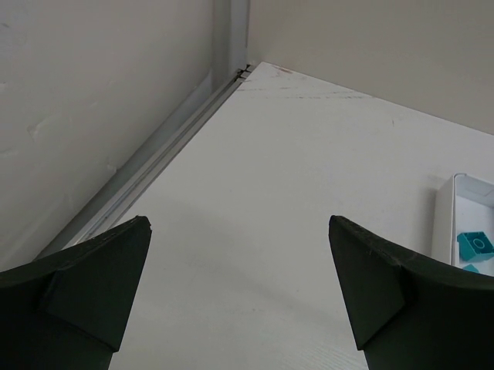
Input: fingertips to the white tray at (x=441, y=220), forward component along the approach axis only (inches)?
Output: 5.2 inches
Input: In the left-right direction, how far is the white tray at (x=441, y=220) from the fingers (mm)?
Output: Right: 257 millimeters
